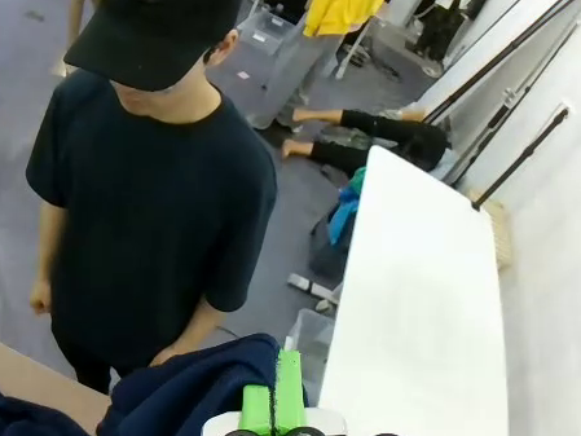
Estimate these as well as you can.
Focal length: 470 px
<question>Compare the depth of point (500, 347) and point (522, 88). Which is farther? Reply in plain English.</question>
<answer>Probably point (522, 88).</answer>
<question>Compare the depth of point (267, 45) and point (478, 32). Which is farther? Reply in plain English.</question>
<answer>Probably point (478, 32).</answer>
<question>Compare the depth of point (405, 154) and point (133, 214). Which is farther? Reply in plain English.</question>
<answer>Probably point (405, 154).</answer>
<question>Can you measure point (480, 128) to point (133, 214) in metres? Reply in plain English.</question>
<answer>~3.03 m</answer>
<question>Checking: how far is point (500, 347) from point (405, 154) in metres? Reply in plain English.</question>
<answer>About 1.75 m, straight-line.</answer>
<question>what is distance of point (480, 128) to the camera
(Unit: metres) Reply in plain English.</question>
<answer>3.19 m, roughly.</answer>
